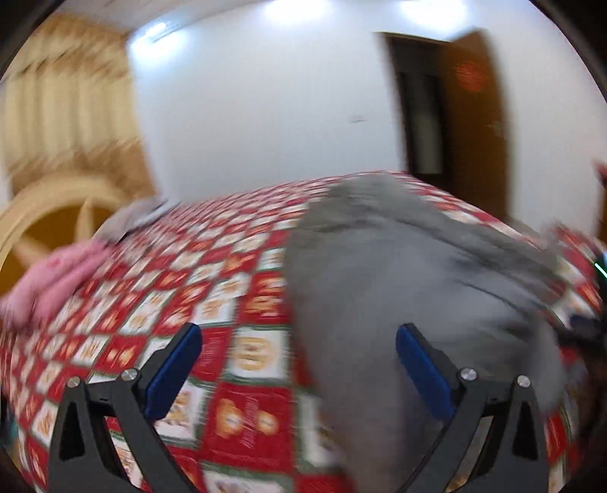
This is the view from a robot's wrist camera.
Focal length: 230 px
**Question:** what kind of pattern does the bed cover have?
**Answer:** It has a checkered patchwork of red and white squares with little motifs in them.

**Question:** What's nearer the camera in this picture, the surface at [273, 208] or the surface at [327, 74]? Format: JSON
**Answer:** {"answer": "surface at [273, 208]"}

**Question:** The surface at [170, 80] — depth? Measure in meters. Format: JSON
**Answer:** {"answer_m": 1.67}

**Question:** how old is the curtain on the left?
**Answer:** can't tell from the photo

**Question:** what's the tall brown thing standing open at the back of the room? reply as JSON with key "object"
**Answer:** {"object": "door"}

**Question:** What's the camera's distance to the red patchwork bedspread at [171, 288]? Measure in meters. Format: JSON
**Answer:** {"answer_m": 0.47}

